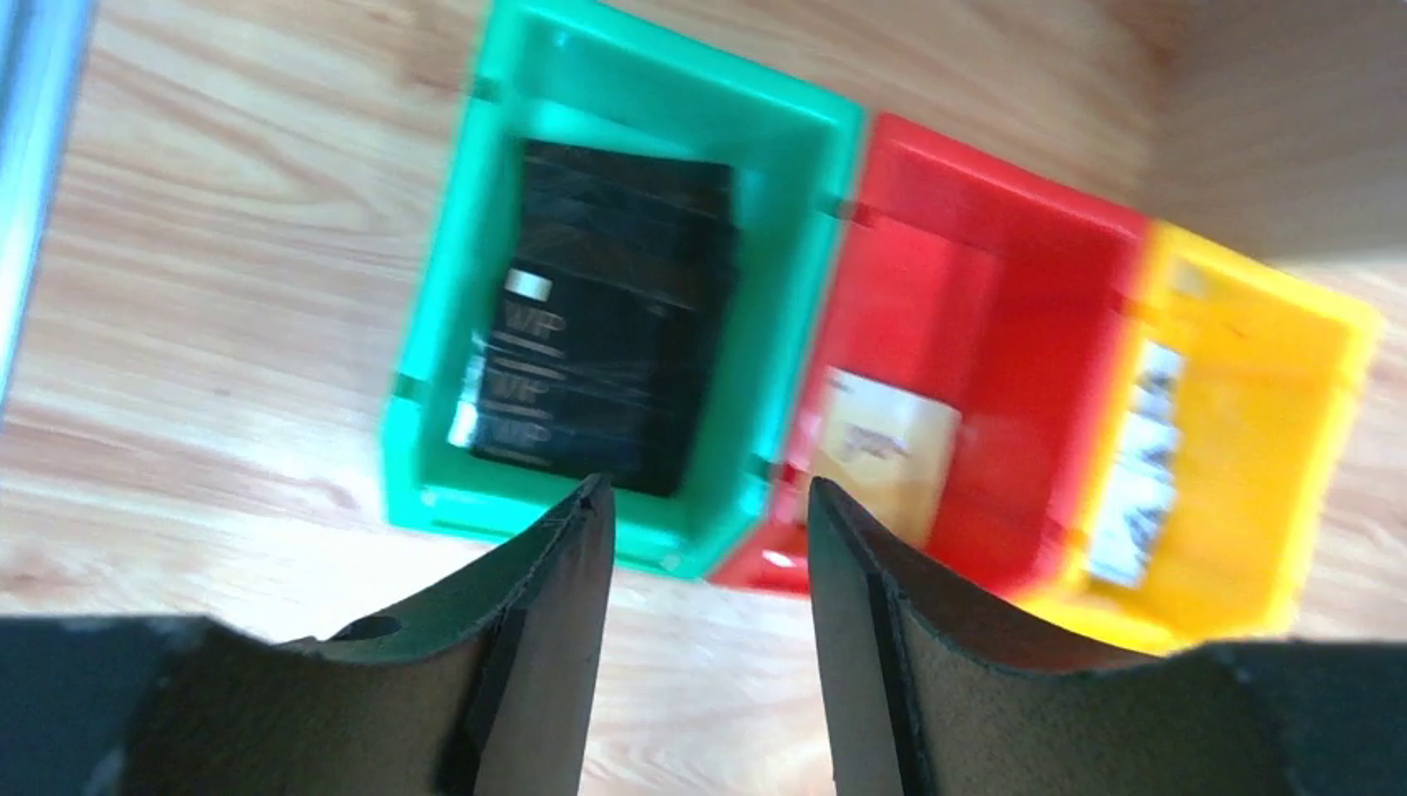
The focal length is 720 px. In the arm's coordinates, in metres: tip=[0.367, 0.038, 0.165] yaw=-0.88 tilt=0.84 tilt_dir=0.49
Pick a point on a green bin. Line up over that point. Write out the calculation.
Green bin: pixel (435, 332)
Going straight down, the gripper lands at: (630, 421)
Offset right in the picture ≈ -0.066 m
Offset up in the picture ≈ 0.034 m
Picture right, in the arm's axes = (cos(yaw), sin(yaw)) = (cos(-0.88), sin(-0.88)) = (0.637, -0.771)
Picture up, in the arm's axes = (-sin(yaw), cos(yaw)) = (0.771, 0.637)
Move = offset right * picture right + offset up * picture up = -0.066 * (0.637, -0.771) + 0.034 * (0.771, 0.637) = (-0.016, 0.073) m
Target = tip + move = (0.367, 0.038) + (-0.016, 0.073) = (0.351, 0.111) m
Length of the move = sqrt((-0.016)^2 + 0.073^2) = 0.075 m
Already lined up (within 0.02 m)? 0.075 >= 0.02, so no
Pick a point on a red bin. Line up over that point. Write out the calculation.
Red bin: pixel (929, 315)
Going straight down, the gripper lands at: (630, 421)
Offset right in the picture ≈ 0.138 m
Offset up in the picture ≈ 0.048 m
Picture right, in the arm's axes = (cos(yaw), sin(yaw)) = (cos(-0.88), sin(-0.88)) = (0.637, -0.771)
Picture up, in the arm's axes = (-sin(yaw), cos(yaw)) = (0.771, 0.637)
Move = offset right * picture right + offset up * picture up = 0.138 * (0.637, -0.771) + 0.048 * (0.771, 0.637) = (0.125, -0.076) m
Target = tip + move = (0.367, 0.038) + (0.125, -0.076) = (0.492, -0.038) m
Length of the move = sqrt(0.125^2 + (-0.076)^2) = 0.146 m
Already lined up (within 0.02 m)? 0.146 >= 0.02, so no
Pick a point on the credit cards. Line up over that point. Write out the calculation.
Credit cards: pixel (606, 315)
Going straight down, the gripper lands at: (630, 421)
Offset right in the picture ≈ -0.010 m
Offset up in the picture ≈ 0.043 m
Picture right, in the arm's axes = (cos(yaw), sin(yaw)) = (cos(-0.88), sin(-0.88)) = (0.637, -0.771)
Picture up, in the arm's axes = (-sin(yaw), cos(yaw)) = (0.771, 0.637)
Move = offset right * picture right + offset up * picture up = -0.010 * (0.637, -0.771) + 0.043 * (0.771, 0.637) = (0.027, 0.035) m
Target = tip + move = (0.367, 0.038) + (0.027, 0.035) = (0.394, 0.073) m
Length of the move = sqrt(0.027^2 + 0.035^2) = 0.044 m
Already lined up (within 0.02 m)? 0.044 >= 0.02, so no
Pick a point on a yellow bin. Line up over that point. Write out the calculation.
Yellow bin: pixel (1261, 448)
Going straight down, the gripper lands at: (630, 421)
Offset right in the picture ≈ 0.277 m
Offset up in the picture ≈ -0.009 m
Picture right, in the arm's axes = (cos(yaw), sin(yaw)) = (cos(-0.88), sin(-0.88)) = (0.637, -0.771)
Picture up, in the arm's axes = (-sin(yaw), cos(yaw)) = (0.771, 0.637)
Move = offset right * picture right + offset up * picture up = 0.277 * (0.637, -0.771) + (-0.009) * (0.771, 0.637) = (0.170, -0.219) m
Target = tip + move = (0.367, 0.038) + (0.170, -0.219) = (0.537, -0.181) m
Length of the move = sqrt(0.170^2 + (-0.219)^2) = 0.277 m
Already lined up (within 0.02 m)? 0.277 >= 0.02, so no
